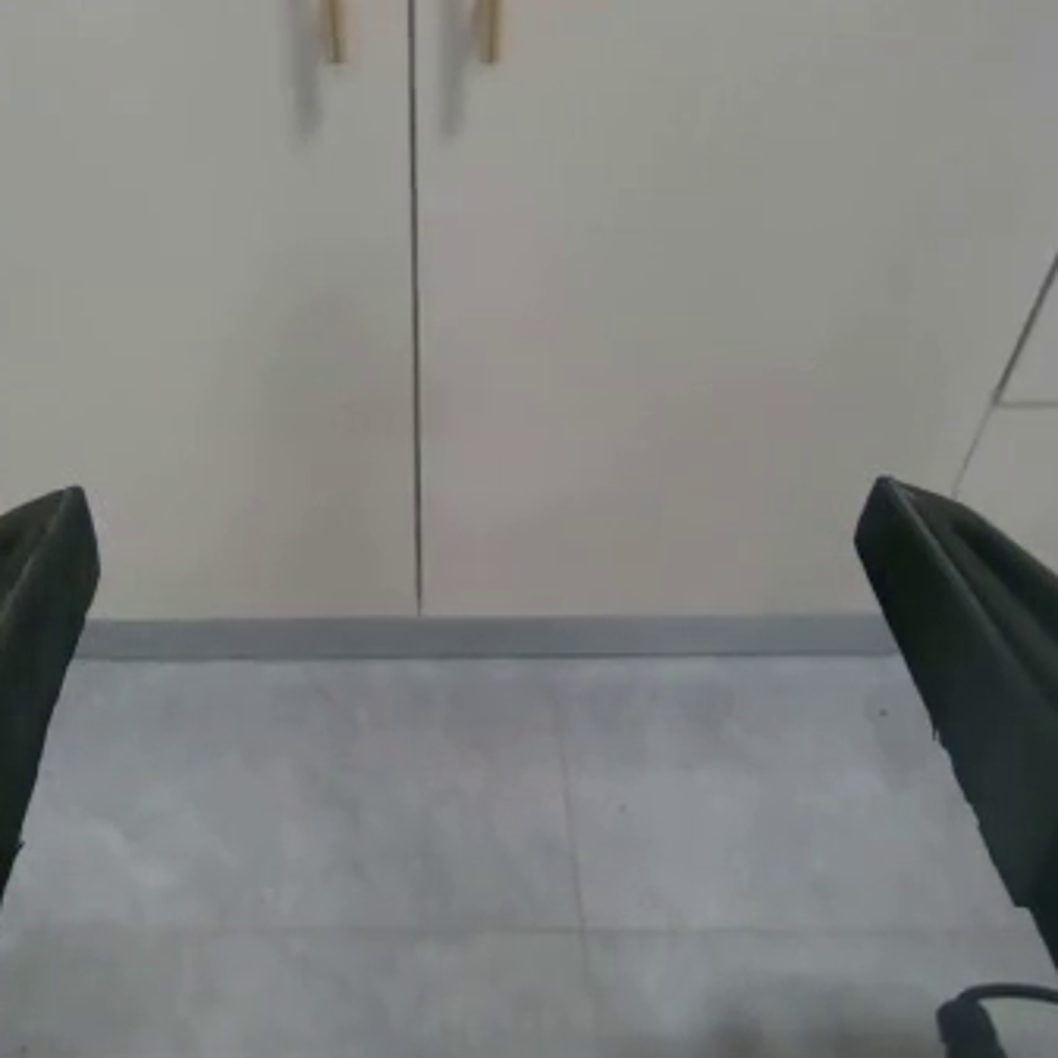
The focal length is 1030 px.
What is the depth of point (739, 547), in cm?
81.7
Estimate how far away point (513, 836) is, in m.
0.850
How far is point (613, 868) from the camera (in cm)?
82.8
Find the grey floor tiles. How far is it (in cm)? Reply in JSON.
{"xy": [475, 836], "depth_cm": 85.0}
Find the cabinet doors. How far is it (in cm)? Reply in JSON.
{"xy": [667, 302], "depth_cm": 66.8}
